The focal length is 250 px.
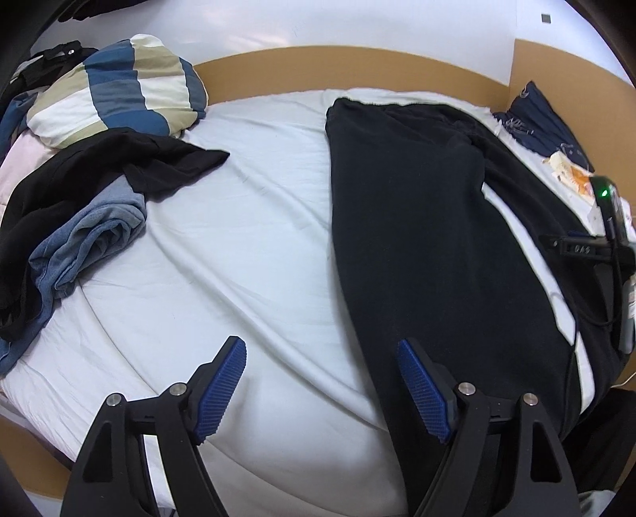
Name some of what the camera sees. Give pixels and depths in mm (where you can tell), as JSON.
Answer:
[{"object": "white sheet", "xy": [238, 247], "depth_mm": 235}, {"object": "black garment", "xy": [99, 170]}, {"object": "blue garment", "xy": [87, 238]}, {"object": "striped pillow", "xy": [119, 92]}]

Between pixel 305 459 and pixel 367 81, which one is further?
pixel 367 81

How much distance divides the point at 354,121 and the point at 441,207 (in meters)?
0.356

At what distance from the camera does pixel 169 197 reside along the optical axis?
31.1 centimetres

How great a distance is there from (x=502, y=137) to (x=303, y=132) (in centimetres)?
70.6

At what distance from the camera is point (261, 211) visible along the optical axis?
27.2 centimetres

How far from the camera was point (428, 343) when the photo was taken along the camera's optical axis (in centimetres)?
14.7

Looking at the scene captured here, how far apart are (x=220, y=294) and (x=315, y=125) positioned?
0.450 metres

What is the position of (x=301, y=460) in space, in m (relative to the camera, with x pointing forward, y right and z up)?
(0.111, -0.010, -0.109)

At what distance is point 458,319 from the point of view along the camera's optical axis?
0.158 metres

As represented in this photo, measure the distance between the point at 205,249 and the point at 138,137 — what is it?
0.269 meters

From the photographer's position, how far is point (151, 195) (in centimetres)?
30.5

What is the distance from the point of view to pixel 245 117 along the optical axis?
0.573 m

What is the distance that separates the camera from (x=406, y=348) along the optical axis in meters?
0.108

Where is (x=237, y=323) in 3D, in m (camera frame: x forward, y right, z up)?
(0.175, -0.061, -0.039)

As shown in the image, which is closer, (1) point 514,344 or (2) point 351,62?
(1) point 514,344

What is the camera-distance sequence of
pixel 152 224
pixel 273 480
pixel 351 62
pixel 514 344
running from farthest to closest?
pixel 351 62 > pixel 152 224 > pixel 514 344 > pixel 273 480

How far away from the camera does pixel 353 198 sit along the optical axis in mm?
251
